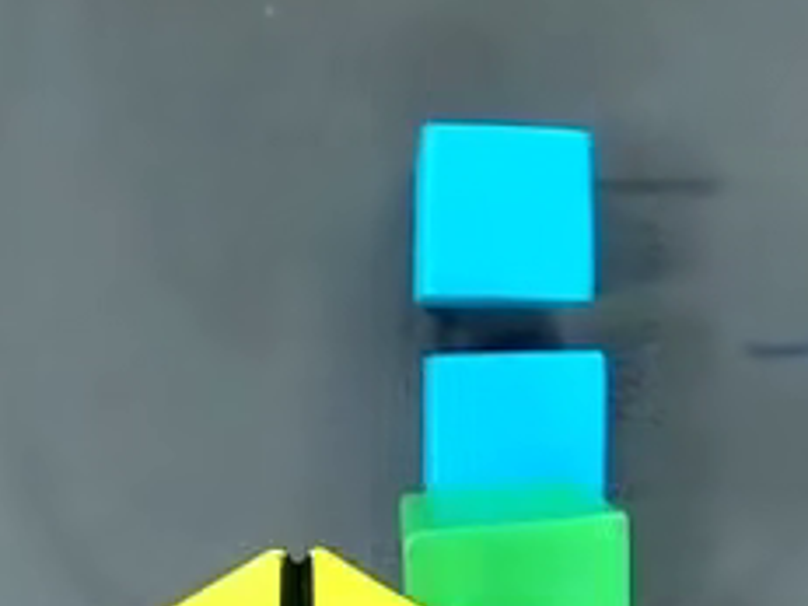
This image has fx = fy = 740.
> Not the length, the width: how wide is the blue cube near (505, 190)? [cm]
3.1 cm
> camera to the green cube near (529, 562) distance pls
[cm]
8.8 cm
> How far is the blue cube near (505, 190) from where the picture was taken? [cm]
12.3 cm
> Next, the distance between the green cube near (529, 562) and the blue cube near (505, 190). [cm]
6.3 cm
